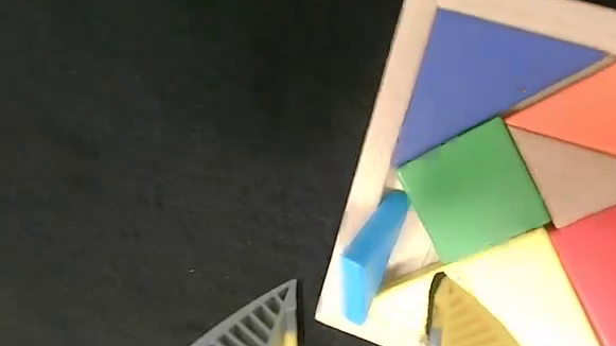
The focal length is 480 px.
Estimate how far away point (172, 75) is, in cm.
16.7
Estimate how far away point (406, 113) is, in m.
0.149
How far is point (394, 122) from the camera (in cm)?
15.2
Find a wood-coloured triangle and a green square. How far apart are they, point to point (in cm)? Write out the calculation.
Wood-coloured triangle: at (578, 176), depth ≈ 14.1 cm
Green square: at (474, 189), depth ≈ 14.9 cm
Difference across the image ≈ 2.8 cm
Depth difference = 14.9 - 14.1 = 0.8 cm
Distance = sqrt(difference across the image^2 + depth difference^2) = sqrt(2.8^2 + 0.8^2) = 2.9 cm
